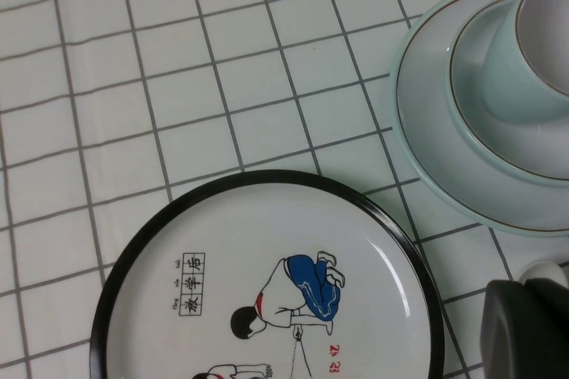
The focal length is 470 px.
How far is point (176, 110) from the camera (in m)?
0.316
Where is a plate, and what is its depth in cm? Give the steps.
Pixel: (270, 283)
Endpoints: (109, 274), (429, 274)
Apparent span = 429 - 109 = 320 px
Real span ≈ 17.7 cm
Depth = focal length × real span / apparent span = 470 × 17.7 / 320 = 26.0 cm
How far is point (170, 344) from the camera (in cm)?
26.7
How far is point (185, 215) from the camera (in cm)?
27.7
